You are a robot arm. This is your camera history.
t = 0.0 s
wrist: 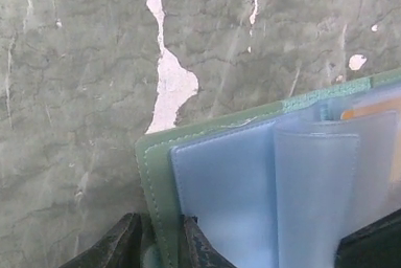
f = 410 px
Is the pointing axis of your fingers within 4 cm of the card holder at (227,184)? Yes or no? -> yes
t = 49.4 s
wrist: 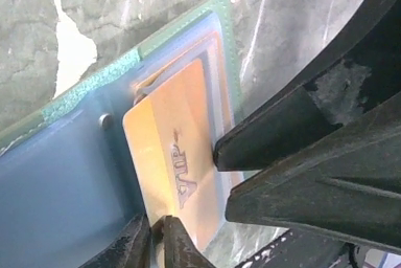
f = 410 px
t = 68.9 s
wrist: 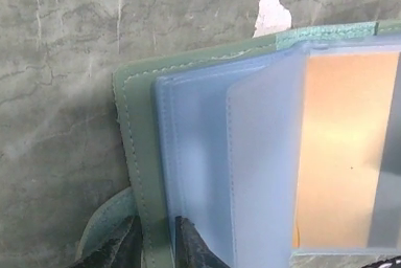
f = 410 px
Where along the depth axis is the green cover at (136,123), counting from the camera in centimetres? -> 13.5 cm
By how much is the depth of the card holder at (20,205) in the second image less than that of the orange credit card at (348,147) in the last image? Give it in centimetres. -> 3.2 cm
